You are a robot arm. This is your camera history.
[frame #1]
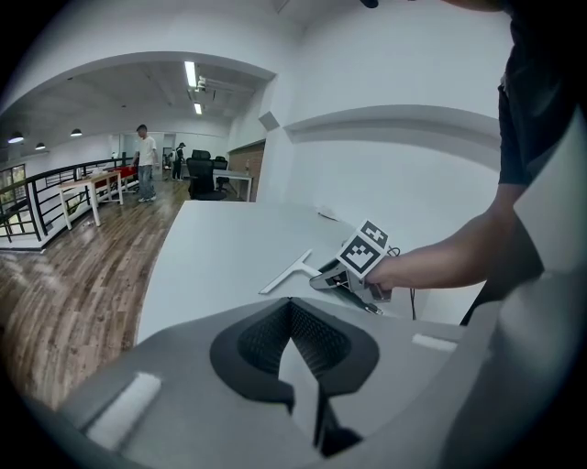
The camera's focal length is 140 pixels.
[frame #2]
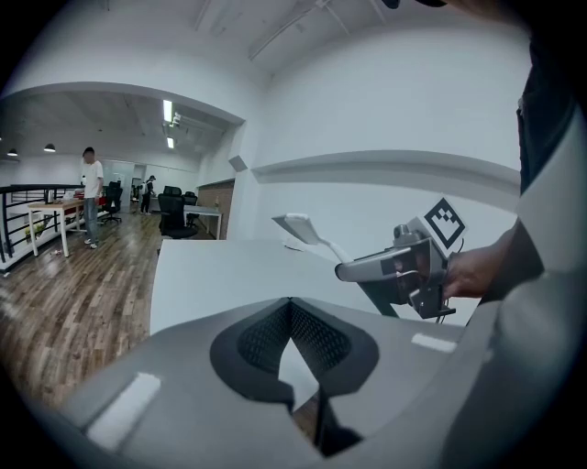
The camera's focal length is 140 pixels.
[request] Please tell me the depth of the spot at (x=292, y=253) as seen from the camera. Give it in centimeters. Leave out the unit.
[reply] 102.7
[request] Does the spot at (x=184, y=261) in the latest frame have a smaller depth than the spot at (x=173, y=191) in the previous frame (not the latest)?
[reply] Yes.
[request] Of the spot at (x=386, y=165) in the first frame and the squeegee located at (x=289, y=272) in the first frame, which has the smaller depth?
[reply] squeegee located at (x=289, y=272) in the first frame
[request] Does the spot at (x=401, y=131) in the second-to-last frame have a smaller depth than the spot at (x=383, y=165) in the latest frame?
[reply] Yes.
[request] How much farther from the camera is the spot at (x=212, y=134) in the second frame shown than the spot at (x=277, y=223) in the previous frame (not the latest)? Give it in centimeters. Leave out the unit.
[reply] 281.7
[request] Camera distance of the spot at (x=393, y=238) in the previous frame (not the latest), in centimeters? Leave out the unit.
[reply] 70.4
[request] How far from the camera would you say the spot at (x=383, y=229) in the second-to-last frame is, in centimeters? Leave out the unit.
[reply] 75.5
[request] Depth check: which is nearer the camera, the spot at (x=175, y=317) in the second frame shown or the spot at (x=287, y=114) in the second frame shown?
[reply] spot at (x=175, y=317) in the second frame shown
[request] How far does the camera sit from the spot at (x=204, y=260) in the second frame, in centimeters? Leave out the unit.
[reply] 61.7
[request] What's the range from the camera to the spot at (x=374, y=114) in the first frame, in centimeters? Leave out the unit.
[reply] 62.9
